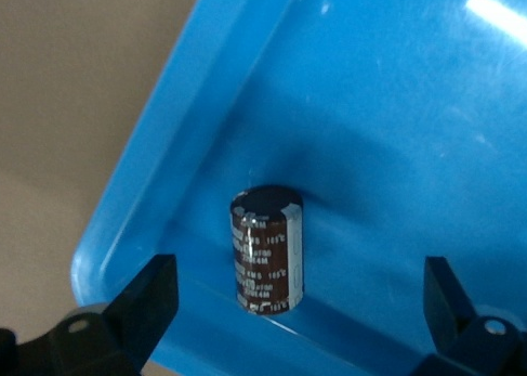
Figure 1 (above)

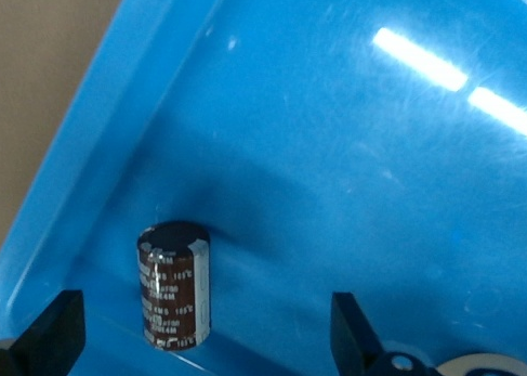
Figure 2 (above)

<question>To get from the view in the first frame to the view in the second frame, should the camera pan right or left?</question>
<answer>right</answer>
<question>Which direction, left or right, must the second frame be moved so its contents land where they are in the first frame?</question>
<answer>right</answer>
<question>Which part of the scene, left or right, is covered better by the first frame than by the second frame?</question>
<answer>left</answer>
